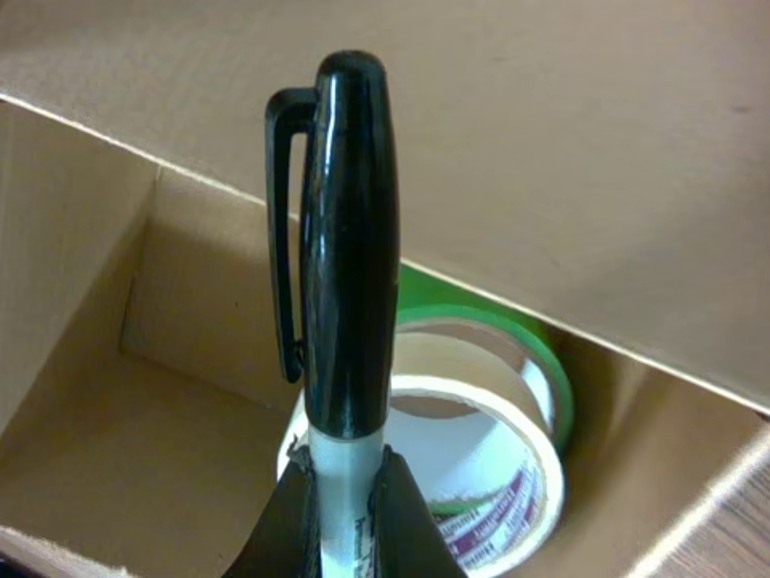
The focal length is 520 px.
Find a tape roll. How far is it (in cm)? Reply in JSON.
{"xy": [480, 455], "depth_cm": 19.4}
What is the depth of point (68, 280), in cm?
17.5
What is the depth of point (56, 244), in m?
0.160
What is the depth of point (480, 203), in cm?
11.4
